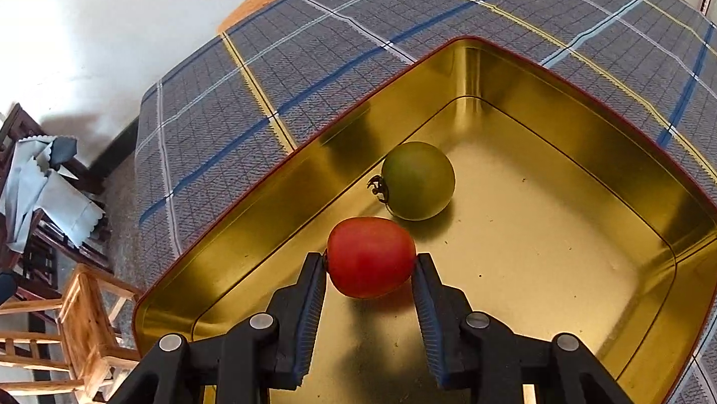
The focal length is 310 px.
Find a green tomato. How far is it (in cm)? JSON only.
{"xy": [418, 181], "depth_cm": 13.1}
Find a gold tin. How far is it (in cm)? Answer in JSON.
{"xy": [546, 284], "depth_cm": 12.3}
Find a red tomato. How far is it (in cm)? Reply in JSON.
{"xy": [371, 257], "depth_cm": 10.8}
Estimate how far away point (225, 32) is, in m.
0.350
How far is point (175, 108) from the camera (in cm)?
28.5
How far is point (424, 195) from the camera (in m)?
0.133
